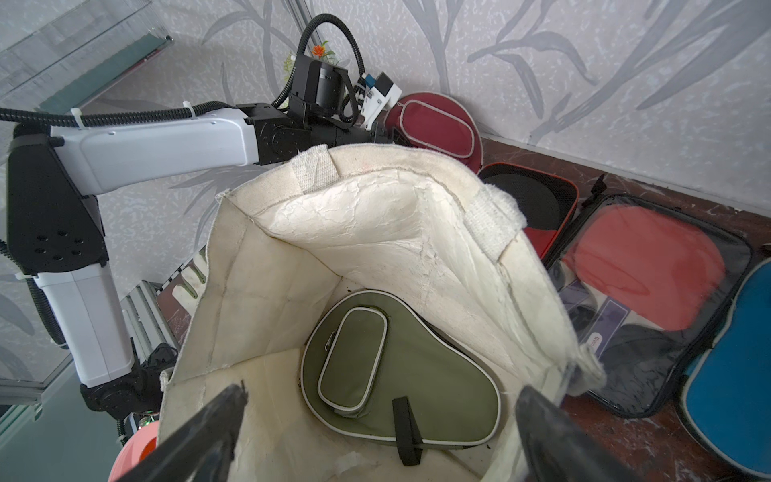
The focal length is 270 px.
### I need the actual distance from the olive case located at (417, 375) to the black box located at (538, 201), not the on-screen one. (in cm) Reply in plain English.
About 32.4 cm.

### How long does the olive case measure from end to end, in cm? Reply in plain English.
It's 26.4 cm long.

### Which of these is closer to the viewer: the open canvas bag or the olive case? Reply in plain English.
The open canvas bag is the nearer one.

